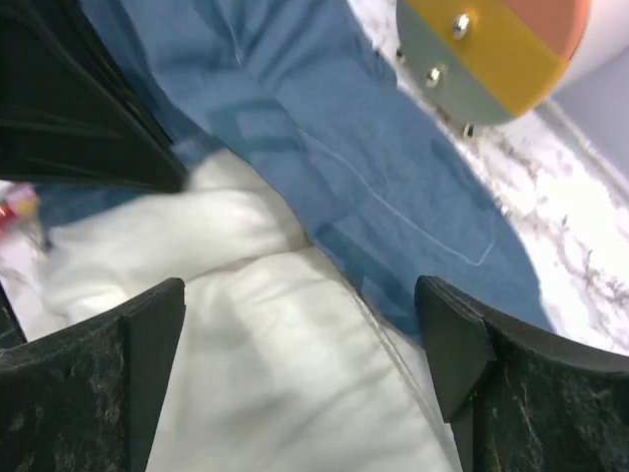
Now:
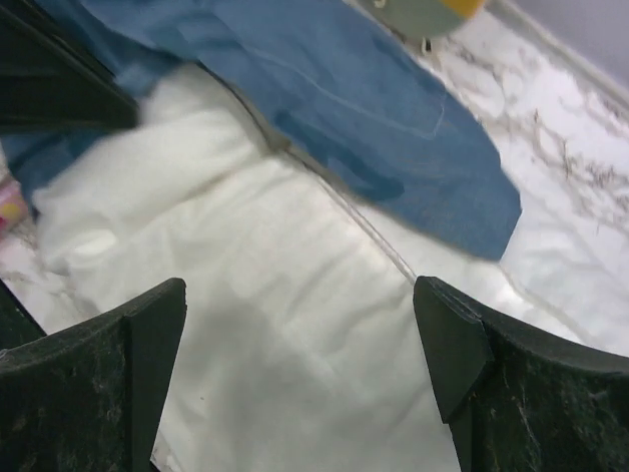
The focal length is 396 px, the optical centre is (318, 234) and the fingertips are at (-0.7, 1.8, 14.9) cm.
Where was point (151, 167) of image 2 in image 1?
[179, 236]
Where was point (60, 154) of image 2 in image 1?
[93, 201]
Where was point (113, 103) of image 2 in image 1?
[163, 169]
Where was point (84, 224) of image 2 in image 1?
[96, 277]
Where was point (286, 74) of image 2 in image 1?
[339, 170]
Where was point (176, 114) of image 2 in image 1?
[220, 190]
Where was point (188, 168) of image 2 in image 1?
[216, 244]
